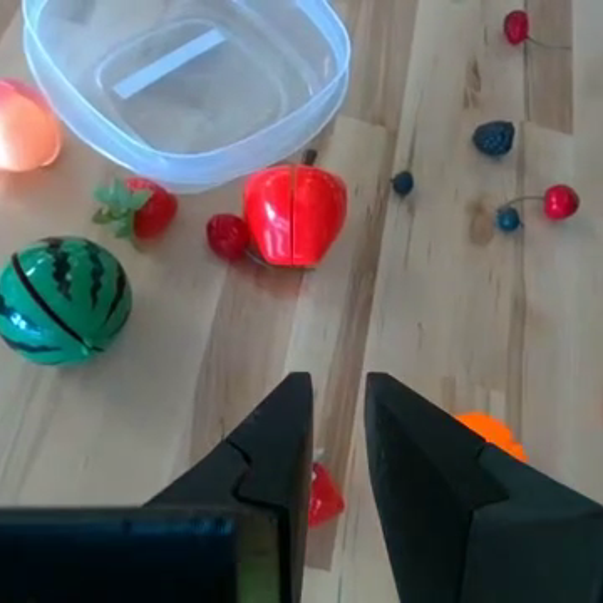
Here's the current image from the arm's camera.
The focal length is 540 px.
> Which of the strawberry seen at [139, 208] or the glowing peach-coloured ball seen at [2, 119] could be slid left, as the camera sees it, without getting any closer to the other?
the glowing peach-coloured ball
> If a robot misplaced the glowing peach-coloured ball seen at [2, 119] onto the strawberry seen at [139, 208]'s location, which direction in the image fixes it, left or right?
left
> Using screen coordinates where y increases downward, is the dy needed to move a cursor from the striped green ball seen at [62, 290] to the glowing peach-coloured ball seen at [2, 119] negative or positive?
negative
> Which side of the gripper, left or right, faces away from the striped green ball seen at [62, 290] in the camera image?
right
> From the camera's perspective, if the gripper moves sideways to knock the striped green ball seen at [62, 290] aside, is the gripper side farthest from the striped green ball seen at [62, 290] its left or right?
right
